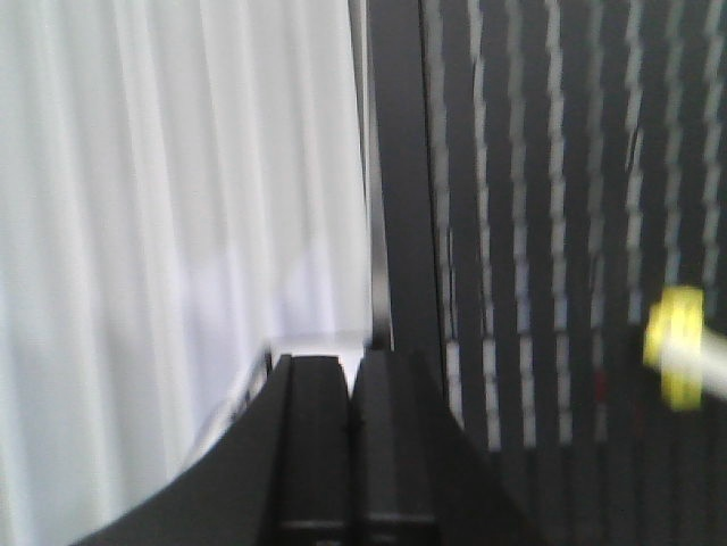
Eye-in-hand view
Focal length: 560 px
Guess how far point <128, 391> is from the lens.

about 100.5 centimeters

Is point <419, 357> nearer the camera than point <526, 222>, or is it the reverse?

point <419, 357>

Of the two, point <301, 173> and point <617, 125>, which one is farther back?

point <301, 173>

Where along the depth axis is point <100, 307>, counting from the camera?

about 97.3 centimeters

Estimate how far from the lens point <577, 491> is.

about 25.0 centimeters

